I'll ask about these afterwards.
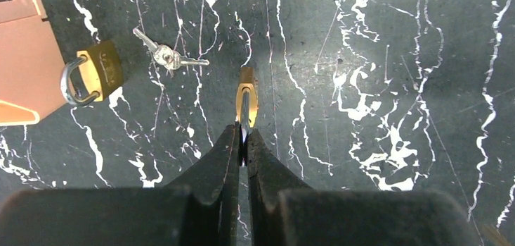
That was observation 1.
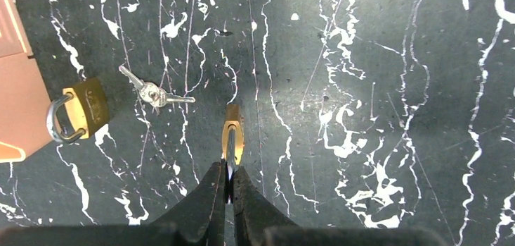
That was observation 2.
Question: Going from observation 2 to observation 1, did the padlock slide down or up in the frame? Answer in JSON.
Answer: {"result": "up"}

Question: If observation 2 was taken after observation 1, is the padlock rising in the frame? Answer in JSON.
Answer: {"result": "no"}

